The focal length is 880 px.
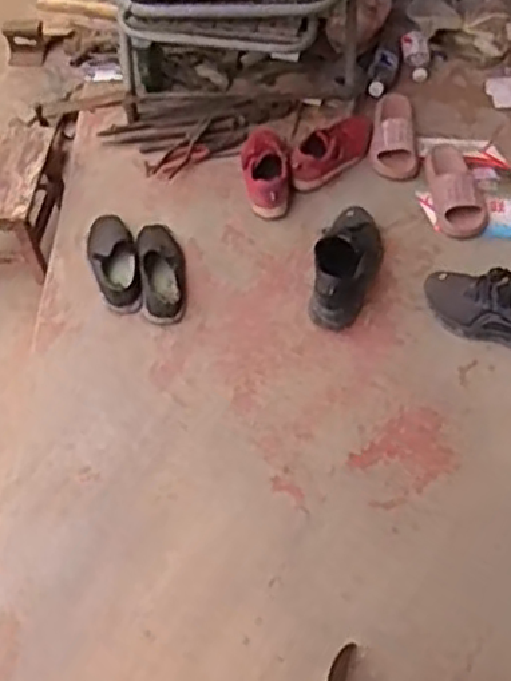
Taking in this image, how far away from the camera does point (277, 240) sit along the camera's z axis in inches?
70.63

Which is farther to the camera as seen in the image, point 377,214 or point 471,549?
point 377,214

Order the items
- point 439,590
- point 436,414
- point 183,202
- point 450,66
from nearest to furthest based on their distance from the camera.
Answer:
point 439,590 < point 436,414 < point 183,202 < point 450,66

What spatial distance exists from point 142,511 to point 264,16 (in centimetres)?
97.3

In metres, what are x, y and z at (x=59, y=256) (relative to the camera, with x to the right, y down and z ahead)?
(-0.391, -0.169, 1.766)

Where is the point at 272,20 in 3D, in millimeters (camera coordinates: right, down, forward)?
(33, -637, 1715)

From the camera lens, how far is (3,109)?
2.355 m

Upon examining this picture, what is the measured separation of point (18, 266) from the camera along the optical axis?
1934 millimetres

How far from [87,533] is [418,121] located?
1.187 meters

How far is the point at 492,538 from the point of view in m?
1.418

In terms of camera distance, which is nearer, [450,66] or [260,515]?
[260,515]

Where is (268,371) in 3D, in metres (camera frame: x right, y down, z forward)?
(0.023, 0.055, 1.610)

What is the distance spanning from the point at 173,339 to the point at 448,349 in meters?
0.510

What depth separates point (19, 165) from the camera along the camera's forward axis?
5.921 ft

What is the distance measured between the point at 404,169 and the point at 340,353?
0.494m

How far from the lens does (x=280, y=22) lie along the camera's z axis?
1.725m

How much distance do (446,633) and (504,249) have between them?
777 mm

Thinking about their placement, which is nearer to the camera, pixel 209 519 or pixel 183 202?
pixel 209 519

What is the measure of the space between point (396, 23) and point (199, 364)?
1.010 metres

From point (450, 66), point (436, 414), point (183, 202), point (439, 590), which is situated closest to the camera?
point (439, 590)

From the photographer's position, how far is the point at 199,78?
81.09 inches

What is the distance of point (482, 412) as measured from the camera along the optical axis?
61.05 inches

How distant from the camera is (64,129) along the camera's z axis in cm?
220.1
